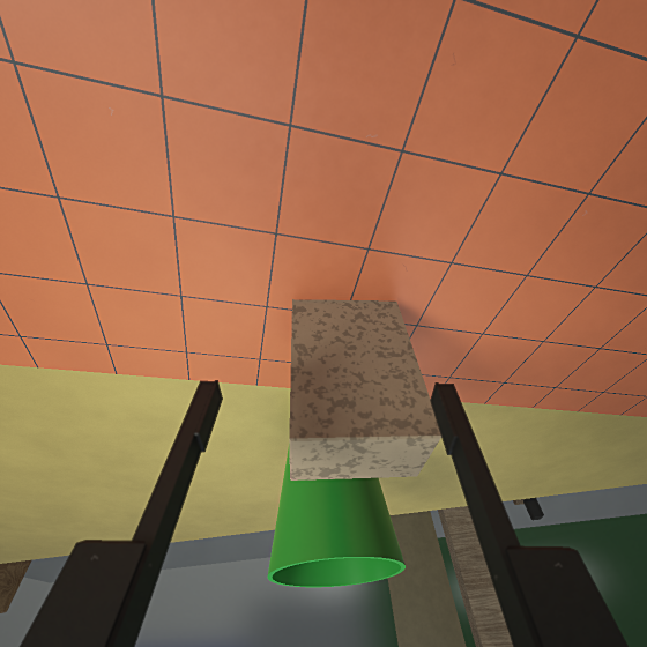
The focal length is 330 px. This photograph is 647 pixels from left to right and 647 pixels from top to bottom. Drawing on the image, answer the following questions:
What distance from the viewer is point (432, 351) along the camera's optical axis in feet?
0.745

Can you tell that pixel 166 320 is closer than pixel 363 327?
No

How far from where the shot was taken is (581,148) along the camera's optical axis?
0.141m

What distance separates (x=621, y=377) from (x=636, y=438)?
0.459 feet

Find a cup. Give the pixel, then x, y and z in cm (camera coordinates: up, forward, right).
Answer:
(333, 534), at (-12.7, 19.9, 0.6)

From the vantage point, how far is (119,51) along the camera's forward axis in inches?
4.39

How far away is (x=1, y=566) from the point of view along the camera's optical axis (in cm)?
126.9

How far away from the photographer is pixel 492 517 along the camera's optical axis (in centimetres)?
7.5

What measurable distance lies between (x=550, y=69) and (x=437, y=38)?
0.149 ft

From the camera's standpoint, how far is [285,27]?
110mm

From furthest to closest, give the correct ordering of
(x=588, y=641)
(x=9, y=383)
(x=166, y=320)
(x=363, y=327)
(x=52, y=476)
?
(x=52, y=476) → (x=9, y=383) → (x=166, y=320) → (x=363, y=327) → (x=588, y=641)

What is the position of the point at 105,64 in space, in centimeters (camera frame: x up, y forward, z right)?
(8.9, 11.4, -7.5)

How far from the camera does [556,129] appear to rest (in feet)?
0.445

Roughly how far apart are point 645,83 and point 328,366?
0.167 meters

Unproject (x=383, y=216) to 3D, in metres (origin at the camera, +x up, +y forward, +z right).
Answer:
(0.051, 0.157, 0.028)

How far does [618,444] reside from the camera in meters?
0.347

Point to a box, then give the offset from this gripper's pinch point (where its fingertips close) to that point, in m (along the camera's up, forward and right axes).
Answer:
(356, 393), offset (-0.008, 0.031, 0.013)

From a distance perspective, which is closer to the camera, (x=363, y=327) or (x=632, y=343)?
(x=363, y=327)

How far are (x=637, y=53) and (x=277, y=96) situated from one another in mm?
132
